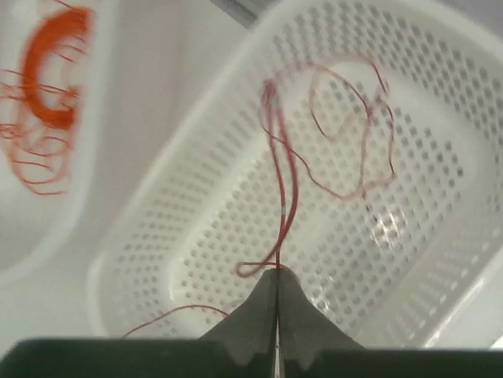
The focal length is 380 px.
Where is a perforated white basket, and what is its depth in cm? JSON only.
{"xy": [483, 154], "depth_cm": 31.3}
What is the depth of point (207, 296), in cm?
37.0
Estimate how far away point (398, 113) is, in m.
0.34
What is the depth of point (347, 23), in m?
0.30
